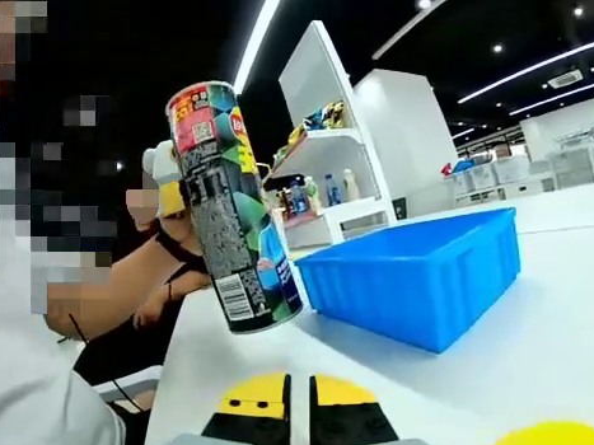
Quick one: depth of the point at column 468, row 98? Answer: Approximately 425.2 centimetres
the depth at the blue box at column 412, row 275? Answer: Approximately 15.9 centimetres
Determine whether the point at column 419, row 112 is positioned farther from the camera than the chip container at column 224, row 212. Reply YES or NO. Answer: YES
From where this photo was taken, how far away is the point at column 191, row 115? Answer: Approximately 19.3 centimetres
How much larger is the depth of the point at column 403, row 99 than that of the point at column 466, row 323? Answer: Approximately 273.2 centimetres
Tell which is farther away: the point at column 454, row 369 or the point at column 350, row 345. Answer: The point at column 350, row 345
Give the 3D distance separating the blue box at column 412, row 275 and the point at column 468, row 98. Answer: Approximately 593.7 centimetres
